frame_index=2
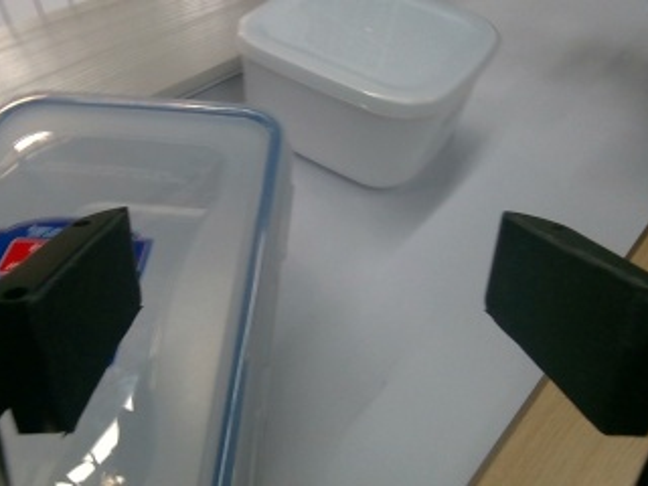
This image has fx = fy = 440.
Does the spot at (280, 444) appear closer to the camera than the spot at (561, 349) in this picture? No
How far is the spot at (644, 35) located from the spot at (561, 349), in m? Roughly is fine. 0.45 m
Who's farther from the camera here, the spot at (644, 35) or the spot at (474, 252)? The spot at (644, 35)
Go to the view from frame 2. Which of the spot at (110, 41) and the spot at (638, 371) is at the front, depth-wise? The spot at (638, 371)
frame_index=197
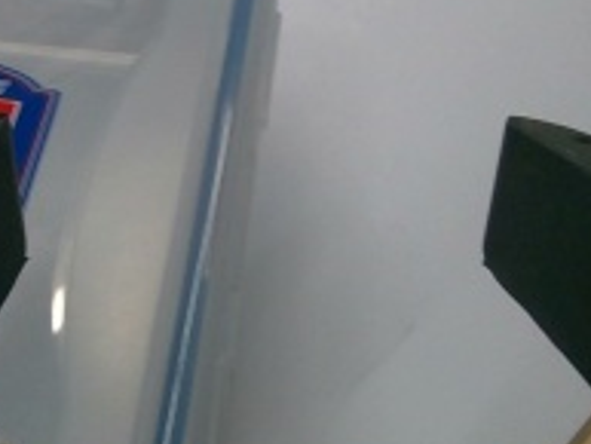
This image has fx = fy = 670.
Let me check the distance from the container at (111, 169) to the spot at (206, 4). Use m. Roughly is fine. 0.05 m
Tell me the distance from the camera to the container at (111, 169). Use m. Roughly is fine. 0.12 m
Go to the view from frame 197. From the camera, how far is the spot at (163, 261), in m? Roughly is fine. 0.11 m
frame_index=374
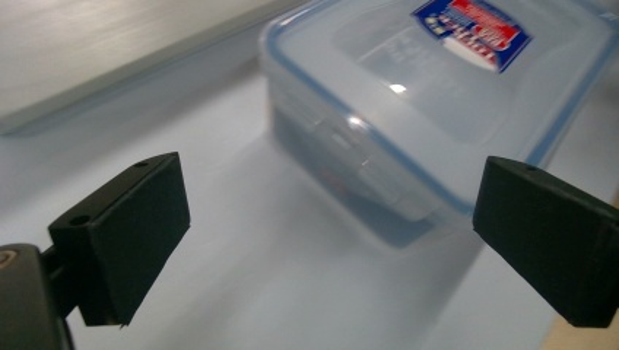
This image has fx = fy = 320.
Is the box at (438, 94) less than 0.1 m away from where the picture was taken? No
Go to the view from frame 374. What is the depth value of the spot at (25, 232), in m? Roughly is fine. 0.14 m
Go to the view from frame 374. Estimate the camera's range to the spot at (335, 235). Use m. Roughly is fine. 0.17 m
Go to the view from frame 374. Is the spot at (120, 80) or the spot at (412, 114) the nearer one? The spot at (412, 114)
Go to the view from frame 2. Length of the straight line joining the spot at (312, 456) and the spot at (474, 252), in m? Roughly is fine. 0.13 m
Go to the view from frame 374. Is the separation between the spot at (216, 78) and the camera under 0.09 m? No
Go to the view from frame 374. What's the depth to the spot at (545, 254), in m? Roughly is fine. 0.07 m
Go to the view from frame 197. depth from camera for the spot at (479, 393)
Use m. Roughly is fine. 0.18 m
